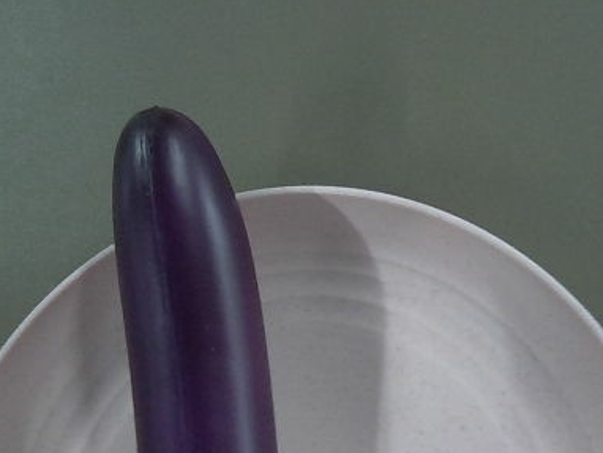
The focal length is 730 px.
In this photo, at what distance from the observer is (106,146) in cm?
29.6

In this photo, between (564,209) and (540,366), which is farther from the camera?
(564,209)

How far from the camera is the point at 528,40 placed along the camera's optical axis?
27.5cm

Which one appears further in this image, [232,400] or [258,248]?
[258,248]

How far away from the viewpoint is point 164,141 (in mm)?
206

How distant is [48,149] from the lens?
30.1 cm

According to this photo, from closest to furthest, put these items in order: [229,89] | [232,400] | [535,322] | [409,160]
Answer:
1. [232,400]
2. [535,322]
3. [409,160]
4. [229,89]

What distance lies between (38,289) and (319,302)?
111 mm

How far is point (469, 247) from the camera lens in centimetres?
22.8

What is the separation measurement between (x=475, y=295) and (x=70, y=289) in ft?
0.43

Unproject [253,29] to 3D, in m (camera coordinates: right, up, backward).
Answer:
(-0.019, 0.079, -0.299)

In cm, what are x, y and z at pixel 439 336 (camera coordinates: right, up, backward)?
(4.5, -3.6, -23.8)

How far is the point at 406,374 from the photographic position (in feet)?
0.78

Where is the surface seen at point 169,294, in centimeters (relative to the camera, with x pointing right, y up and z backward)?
(-3.6, -1.9, -20.2)

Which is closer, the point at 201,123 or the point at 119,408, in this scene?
the point at 119,408

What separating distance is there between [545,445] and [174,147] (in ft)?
0.47

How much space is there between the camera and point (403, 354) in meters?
0.24

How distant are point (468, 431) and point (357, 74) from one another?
139 millimetres

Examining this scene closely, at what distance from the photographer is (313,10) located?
0.972ft

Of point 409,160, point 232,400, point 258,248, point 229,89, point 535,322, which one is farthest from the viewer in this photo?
point 229,89

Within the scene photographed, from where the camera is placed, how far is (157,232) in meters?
0.20

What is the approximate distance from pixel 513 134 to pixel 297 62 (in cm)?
8.8
